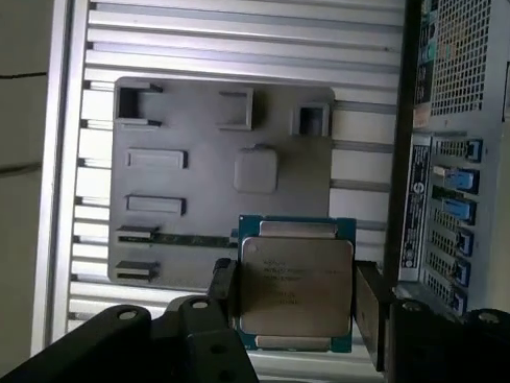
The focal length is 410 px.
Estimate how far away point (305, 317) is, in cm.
15.8
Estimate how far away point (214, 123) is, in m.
0.41
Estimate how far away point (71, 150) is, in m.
0.42
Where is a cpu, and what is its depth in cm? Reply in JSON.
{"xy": [294, 284], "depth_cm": 15.8}
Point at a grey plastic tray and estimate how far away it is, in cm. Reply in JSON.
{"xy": [212, 177], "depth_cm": 41.0}
